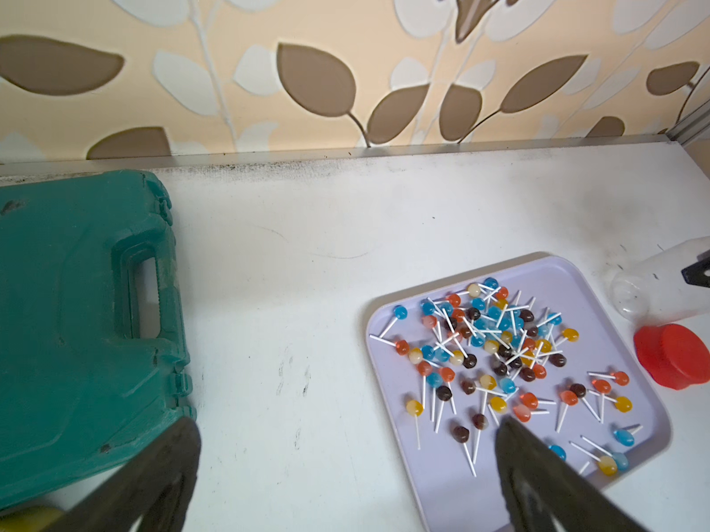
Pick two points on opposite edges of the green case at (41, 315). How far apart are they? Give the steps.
True size ≈ 24.2 cm
Endpoints: (26, 184), (61, 486)
Size in the image = √((61 - 26)² + (486 - 184)²) = 304 px
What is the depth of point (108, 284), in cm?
25.0
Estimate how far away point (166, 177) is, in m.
0.364
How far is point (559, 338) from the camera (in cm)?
36.2
